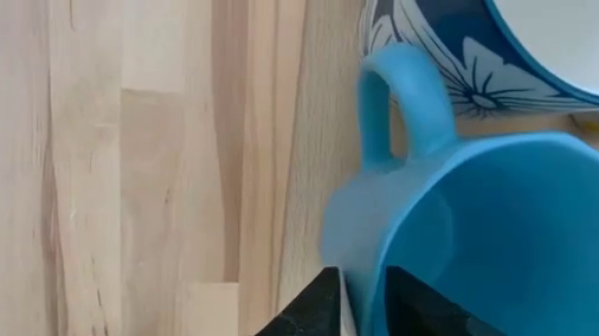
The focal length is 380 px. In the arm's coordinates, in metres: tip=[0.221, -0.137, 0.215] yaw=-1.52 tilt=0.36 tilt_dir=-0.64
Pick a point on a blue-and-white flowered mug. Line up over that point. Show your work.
Blue-and-white flowered mug: pixel (522, 49)
Where the gripper would land: (364, 280)
Gap right in the image ~ 0.026 m
Gap up in the image ~ 0.057 m
Image right, in the arm's axes = (cos(yaw), sin(yaw)) = (cos(-1.52), sin(-1.52)) = (0.051, -0.999)
Image up, in the arm's axes = (-sin(yaw), cos(yaw)) = (0.999, 0.051)
Move = gap right * image right + gap up * image up = 0.026 * (0.051, -0.999) + 0.057 * (0.999, 0.051) = (0.058, -0.023) m
Goal = tip + move = (0.221, -0.137) + (0.058, -0.023) = (0.279, -0.160) m
Length of the move = sqrt(0.058**2 + (-0.023)**2) = 0.062 m
Lined up already (within 0.02 m)? 0.062 >= 0.02, so no
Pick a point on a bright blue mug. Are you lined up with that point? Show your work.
Bright blue mug: pixel (510, 238)
Where the gripper would land: (364, 280)
Gap right in the image ~ 0.070 m
Gap up in the image ~ 0.005 m
Image right, in the arm's axes = (cos(yaw), sin(yaw)) = (cos(-1.52), sin(-1.52)) = (0.051, -0.999)
Image up, in the arm's axes = (-sin(yaw), cos(yaw)) = (0.999, 0.051)
Move = gap right * image right + gap up * image up = 0.070 * (0.051, -0.999) + 0.005 * (0.999, 0.051) = (0.009, -0.070) m
Goal = tip + move = (0.221, -0.137) + (0.009, -0.070) = (0.230, -0.207) m
Length of the move = sqrt(0.009**2 + (-0.070)**2) = 0.071 m
Lined up (within 0.02 m)? 0.071 >= 0.02, so no
